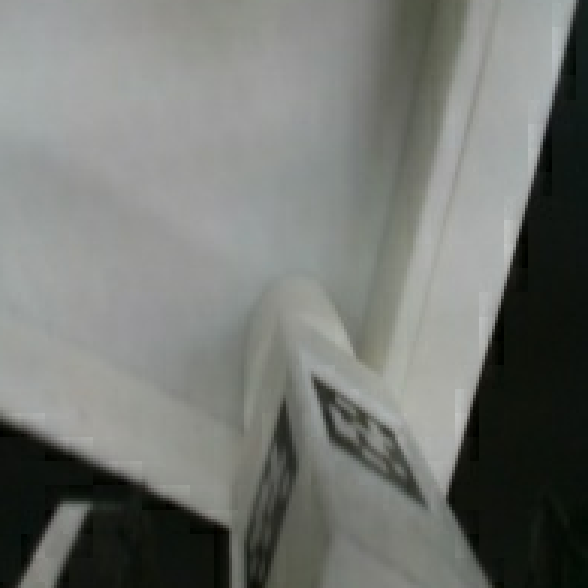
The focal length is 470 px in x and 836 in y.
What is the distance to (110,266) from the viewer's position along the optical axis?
0.495ft

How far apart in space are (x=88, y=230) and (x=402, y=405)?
0.324 feet

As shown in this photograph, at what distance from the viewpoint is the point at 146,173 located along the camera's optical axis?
148 millimetres

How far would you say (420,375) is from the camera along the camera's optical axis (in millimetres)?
134

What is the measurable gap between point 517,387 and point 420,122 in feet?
0.23

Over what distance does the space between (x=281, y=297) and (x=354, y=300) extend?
1.00 inches

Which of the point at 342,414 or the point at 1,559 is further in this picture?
the point at 1,559

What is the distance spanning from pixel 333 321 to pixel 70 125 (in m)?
0.08

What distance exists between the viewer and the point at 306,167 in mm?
151

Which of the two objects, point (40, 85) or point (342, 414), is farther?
point (40, 85)

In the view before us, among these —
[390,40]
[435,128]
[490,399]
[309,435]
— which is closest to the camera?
[309,435]

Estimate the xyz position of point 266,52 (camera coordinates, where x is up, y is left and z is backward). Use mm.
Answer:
(41, 8, -145)

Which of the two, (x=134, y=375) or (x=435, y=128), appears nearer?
(x=435, y=128)

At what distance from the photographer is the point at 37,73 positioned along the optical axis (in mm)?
141

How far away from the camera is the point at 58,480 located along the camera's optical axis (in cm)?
15.9

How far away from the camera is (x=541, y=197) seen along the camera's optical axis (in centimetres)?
15.8

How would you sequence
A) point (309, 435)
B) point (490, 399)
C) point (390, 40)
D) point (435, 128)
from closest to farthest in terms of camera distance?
point (309, 435), point (435, 128), point (390, 40), point (490, 399)

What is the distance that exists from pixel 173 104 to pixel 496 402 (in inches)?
4.84

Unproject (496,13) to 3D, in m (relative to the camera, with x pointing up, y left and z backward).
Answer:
(0.041, -0.052, -0.121)

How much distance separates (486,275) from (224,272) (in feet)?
0.26

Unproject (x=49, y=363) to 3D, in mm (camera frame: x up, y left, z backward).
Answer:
(-12, 75, -152)

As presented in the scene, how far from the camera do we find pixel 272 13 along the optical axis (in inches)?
5.65

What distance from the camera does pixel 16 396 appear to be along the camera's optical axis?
0.14 meters
